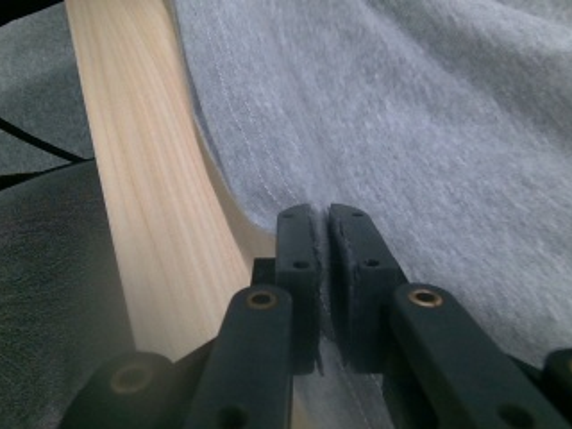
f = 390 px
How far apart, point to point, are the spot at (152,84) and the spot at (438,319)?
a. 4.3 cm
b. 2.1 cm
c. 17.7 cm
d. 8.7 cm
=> c
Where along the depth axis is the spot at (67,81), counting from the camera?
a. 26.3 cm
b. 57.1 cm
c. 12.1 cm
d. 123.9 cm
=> d
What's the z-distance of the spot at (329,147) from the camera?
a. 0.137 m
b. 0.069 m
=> a
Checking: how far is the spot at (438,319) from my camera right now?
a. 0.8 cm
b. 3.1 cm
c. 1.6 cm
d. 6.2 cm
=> d
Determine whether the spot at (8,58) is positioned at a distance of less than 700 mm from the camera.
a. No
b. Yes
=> a
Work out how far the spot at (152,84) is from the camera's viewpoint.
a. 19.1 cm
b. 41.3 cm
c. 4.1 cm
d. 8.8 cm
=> a
